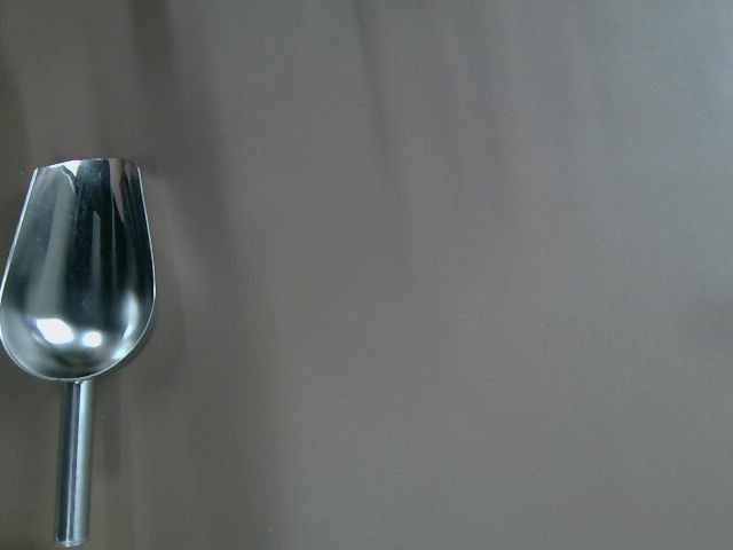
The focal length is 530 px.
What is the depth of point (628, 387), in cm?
36.2
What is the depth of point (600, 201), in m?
0.363
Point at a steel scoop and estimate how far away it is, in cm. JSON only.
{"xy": [81, 276], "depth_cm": 33.8}
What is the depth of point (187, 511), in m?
0.362
